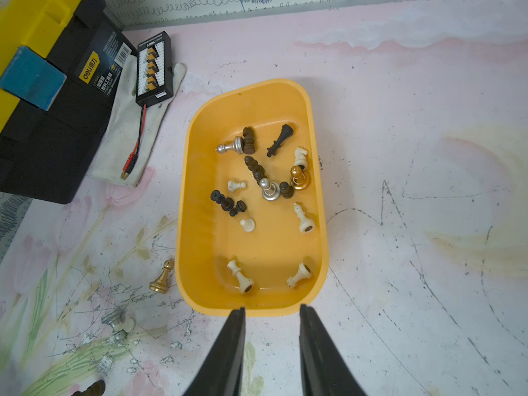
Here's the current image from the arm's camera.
Sideways bump of the toppled silver pawn at <235, 146> with the gripper: trailing edge is right or left, camera view? right
Seen from the wrist camera, if the gripper carried a box over to the toppled silver pawn at <235, 146>, which way would the gripper move, right or left? left
If every pixel's x is replaced by image width minus x, does the small white pawn at <246, 282> then sit to the right or left of the gold pawn at <158, 285>? left
Reading this image like a line of Arabic text, which would you reach first, the dark pawn at <286, 188> or the gold pawn at <158, 285>? the dark pawn
Scanning the photo from top to bottom, which of the toppled silver pawn at <235, 146> or the gold pawn at <158, 285> would you reach first? the toppled silver pawn
